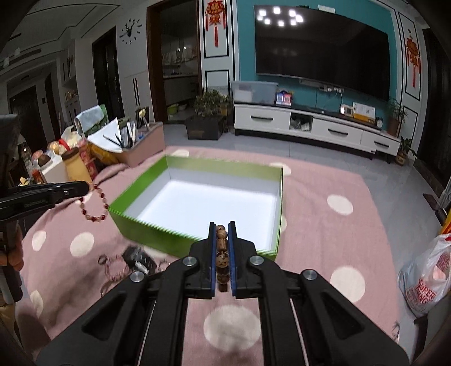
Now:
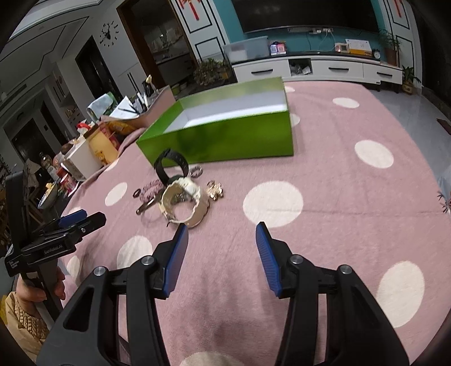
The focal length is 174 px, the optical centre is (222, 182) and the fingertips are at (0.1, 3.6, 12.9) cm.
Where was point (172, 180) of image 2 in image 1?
[137, 269]
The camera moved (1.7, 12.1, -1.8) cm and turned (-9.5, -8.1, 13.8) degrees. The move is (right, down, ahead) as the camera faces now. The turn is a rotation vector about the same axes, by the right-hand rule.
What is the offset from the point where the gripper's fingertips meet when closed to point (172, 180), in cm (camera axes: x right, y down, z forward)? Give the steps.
Match in image 1: (137, 269)
Lens distortion: too large to triangulate
Estimated depth: about 28.3 cm
Right of the camera: about -8.5 cm
Down from the camera: about -0.3 cm
From the fingertips = (right, down, depth) - fingertips = (-8.5, -0.3, 28.3) - (0.1, 3.6, 12.9) = (-8.6, -3.9, 15.4) cm
Between the fingers? no
